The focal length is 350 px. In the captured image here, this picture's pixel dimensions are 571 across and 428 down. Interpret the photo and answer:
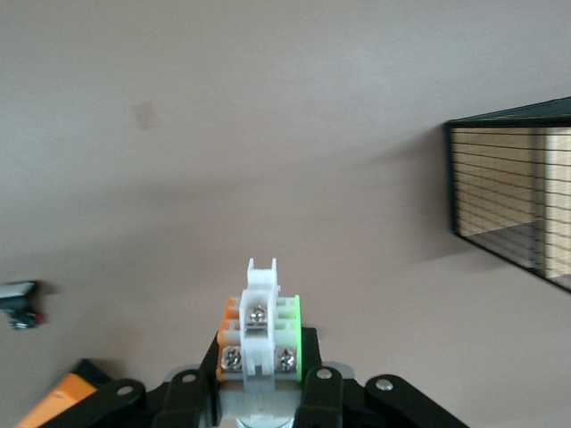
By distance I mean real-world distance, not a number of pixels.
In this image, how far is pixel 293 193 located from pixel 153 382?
1.127 feet

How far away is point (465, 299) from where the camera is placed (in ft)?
1.713

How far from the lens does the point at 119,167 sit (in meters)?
0.421

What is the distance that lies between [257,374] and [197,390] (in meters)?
0.020

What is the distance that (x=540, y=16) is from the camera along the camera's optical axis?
42.8cm

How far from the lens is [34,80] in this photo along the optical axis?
387 mm

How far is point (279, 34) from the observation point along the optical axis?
402mm

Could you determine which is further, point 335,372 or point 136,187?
point 136,187

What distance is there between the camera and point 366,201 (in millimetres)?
465

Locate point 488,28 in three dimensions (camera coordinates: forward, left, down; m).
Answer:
(0.425, -0.248, -0.236)

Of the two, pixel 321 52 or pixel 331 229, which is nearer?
pixel 321 52

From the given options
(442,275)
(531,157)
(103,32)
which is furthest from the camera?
(442,275)

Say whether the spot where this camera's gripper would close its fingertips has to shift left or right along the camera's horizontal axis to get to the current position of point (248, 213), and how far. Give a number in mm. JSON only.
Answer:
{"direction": "left", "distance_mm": 42}

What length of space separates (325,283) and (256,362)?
38.4 cm

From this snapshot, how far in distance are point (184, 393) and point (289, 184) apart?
0.358 m

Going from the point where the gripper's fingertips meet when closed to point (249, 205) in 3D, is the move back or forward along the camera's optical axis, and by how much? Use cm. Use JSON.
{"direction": "forward", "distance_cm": 28.6}

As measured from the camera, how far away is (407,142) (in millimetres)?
451

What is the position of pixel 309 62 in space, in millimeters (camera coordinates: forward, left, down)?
(413, -25, -186)

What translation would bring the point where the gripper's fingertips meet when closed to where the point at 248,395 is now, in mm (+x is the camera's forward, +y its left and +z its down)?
(-47, 3, -1)

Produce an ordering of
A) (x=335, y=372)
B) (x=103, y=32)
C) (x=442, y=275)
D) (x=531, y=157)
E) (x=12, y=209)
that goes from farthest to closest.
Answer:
(x=442, y=275), (x=12, y=209), (x=103, y=32), (x=531, y=157), (x=335, y=372)

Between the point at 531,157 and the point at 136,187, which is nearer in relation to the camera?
the point at 531,157

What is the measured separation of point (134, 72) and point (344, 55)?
24.8 centimetres

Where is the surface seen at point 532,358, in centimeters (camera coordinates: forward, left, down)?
(56.6, -40.3, 23.3)

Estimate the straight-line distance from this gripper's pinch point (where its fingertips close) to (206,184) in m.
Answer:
0.307

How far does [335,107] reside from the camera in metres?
0.430

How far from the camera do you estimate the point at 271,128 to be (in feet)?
1.406

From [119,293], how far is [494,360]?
1.921ft
